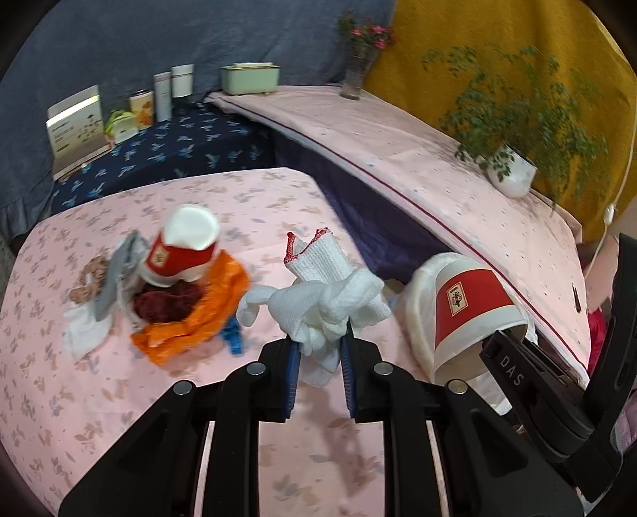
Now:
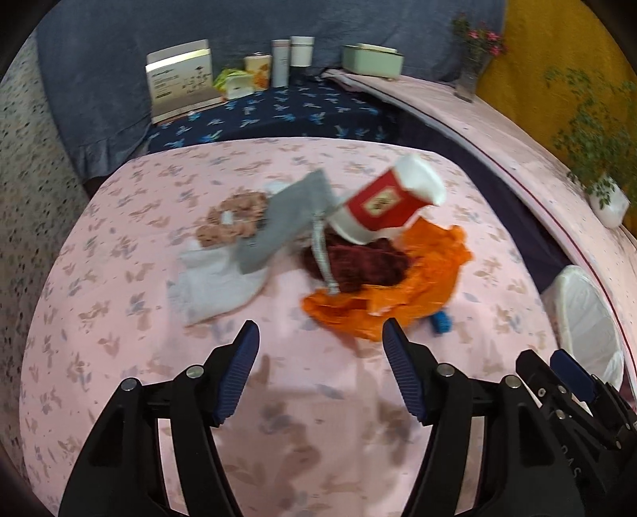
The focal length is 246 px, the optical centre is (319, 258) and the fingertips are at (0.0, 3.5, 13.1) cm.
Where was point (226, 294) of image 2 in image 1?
[90, 338]
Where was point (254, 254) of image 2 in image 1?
[99, 307]
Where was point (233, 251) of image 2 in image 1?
[90, 306]
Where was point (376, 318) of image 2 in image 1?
[160, 348]
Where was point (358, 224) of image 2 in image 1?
[155, 274]
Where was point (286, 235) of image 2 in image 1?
[114, 290]
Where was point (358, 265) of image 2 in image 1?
[152, 308]
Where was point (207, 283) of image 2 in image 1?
[79, 332]
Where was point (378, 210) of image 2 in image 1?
[160, 262]
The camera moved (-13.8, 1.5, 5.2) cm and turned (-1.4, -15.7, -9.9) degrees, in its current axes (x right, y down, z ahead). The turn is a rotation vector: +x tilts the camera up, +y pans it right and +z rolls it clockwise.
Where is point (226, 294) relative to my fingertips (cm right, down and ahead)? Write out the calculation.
Match in image 1: (90, 338)
Lens distortion: too large to triangulate
Estimated depth ~ 18.9 cm
Right of the camera ~ -7.6 cm
Down from the camera ~ 2.9 cm
From the fingertips = (right, down, depth) - fingertips = (-7.6, 2.9, 18.9) - (0.0, 3.5, 13.1) = (-7.6, -0.6, 5.8) cm
Between the fingers? no
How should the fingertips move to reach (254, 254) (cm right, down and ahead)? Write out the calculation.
Match in image 1: (99, 307)
Lens distortion: too large to triangulate
Estimated depth ~ 19.6 cm
Right of the camera = (x - centre x) * depth / focal length = (254 - 319) * 19.6 / 246 = -5.2 cm
Down from the camera = (y - centre y) * depth / focal length = (254 - 258) * 19.6 / 246 = -0.3 cm
From the fingertips = (right, down, depth) - fingertips = (-5.2, -0.3, 19.6) - (0.0, 3.5, 13.1) = (-5.2, -3.8, 6.5) cm
Between the fingers? no
